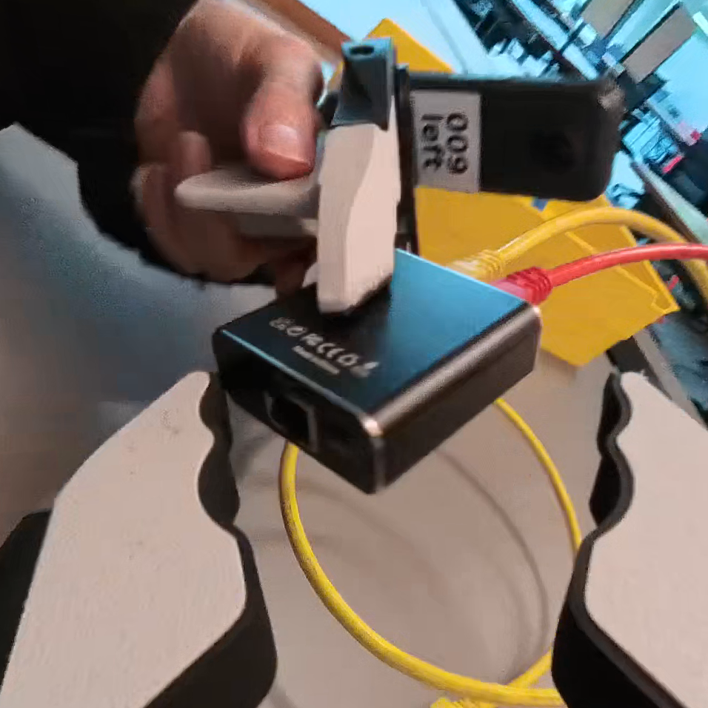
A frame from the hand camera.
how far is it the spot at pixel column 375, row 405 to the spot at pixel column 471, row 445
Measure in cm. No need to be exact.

about 27 cm

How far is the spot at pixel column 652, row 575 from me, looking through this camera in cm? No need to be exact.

about 7 cm

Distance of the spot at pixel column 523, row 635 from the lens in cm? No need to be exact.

about 28 cm

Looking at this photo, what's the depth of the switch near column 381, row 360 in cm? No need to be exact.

about 12 cm

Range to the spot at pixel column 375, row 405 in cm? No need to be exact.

about 11 cm

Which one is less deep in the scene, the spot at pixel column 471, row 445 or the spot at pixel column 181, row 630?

the spot at pixel column 181, row 630

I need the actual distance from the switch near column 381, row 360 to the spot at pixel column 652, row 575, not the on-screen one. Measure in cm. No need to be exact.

about 7 cm

